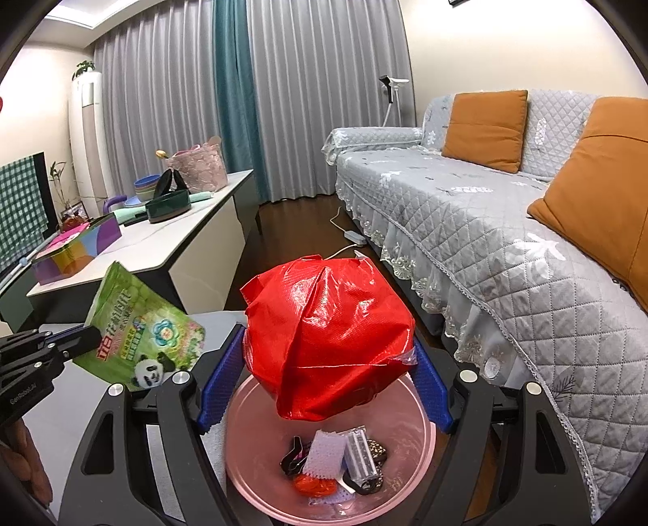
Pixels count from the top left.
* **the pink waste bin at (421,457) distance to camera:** 0.20 m
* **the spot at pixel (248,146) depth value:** 1.85 m
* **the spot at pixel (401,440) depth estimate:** 0.29 m
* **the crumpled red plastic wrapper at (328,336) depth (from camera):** 0.09 m
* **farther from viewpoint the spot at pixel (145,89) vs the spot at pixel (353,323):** The spot at pixel (145,89)
